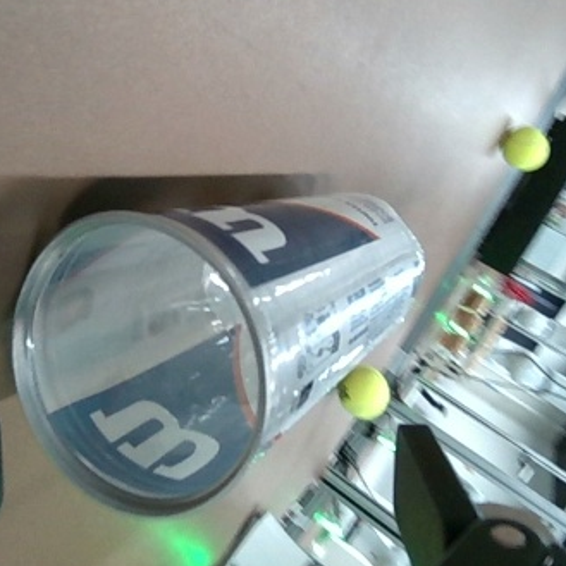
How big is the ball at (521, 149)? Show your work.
Actual size: about 6.9 cm
Edges: (501, 149), (549, 149)
Size in the image = 549 - 501 = 48 px
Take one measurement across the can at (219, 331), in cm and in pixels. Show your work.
Actual size: about 7.6 cm
Edges: (108, 212), (298, 416)
Size in the image = sqrt((298 - 108)^2 + (416 - 212)^2) = 279 px
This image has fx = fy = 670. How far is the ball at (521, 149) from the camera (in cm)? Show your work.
Depth = focal length * actual size / size in the image = 670 * 6.9 / 48 = 96.3 cm
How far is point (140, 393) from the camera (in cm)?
20.1
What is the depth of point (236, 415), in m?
0.200
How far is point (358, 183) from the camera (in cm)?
42.4
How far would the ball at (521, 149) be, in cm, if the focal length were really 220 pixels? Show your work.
Depth = focal length * actual size / size in the image = 220 * 6.9 / 48 = 31.6 cm
